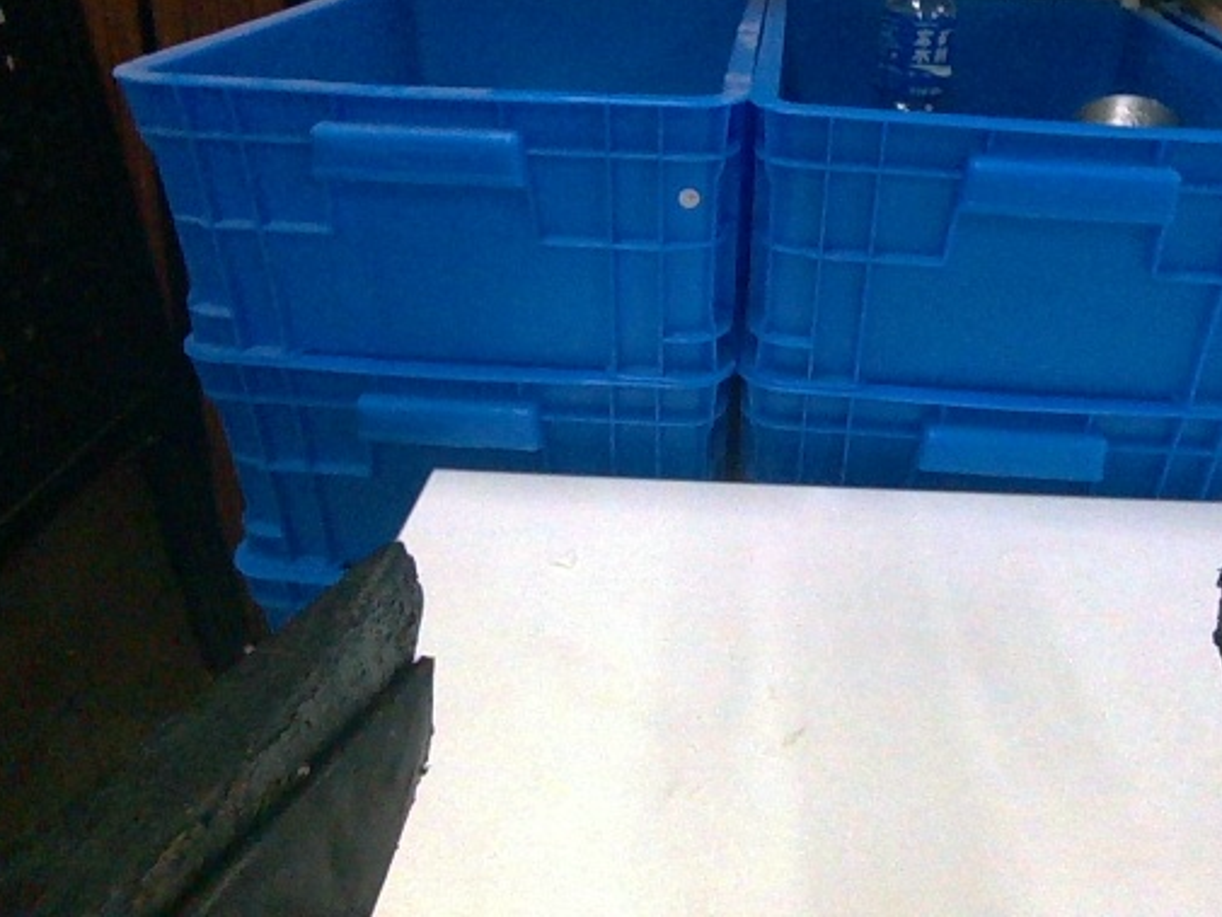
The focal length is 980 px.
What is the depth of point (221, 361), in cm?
54.0
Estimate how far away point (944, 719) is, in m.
0.415
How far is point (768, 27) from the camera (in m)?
0.656
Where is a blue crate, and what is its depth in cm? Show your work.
Pixel: (422, 165)
Edges: (153, 148), (738, 184)
Apparent size = √((738 − 153)² + (184 − 148)²) = 586 px
True size ≈ 29.4 cm
Depth = focal length × true size ÷ apparent size = 980 × 29.4 ÷ 586 = 49.2 cm
